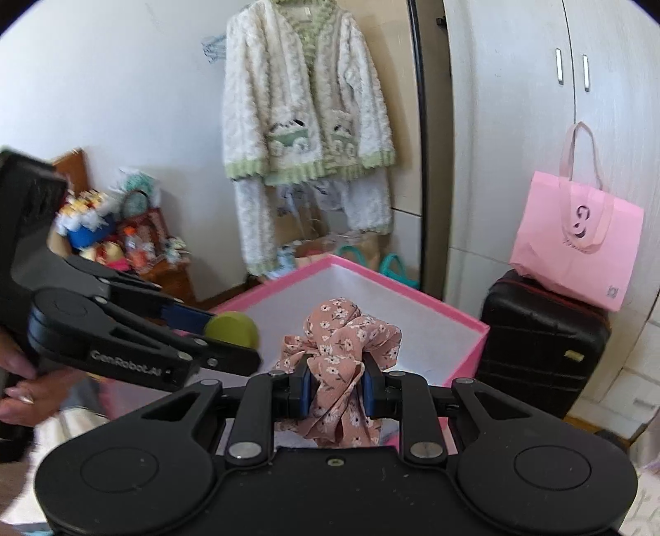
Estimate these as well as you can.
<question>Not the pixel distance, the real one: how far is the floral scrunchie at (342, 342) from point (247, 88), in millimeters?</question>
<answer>Looks like 827 mm.</answer>
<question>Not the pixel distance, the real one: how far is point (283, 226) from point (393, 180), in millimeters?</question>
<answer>Looks like 577 mm.</answer>
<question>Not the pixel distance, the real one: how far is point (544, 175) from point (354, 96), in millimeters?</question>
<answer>Looks like 627 mm.</answer>
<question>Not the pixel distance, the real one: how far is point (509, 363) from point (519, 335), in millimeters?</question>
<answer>Looks like 88 mm.</answer>
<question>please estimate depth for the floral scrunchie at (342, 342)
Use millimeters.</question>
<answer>Depth: 130 mm.</answer>
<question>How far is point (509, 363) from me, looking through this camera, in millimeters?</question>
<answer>Its depth is about 684 mm.</answer>
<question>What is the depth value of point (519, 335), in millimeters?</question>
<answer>It's roughly 642 mm from the lens.</answer>
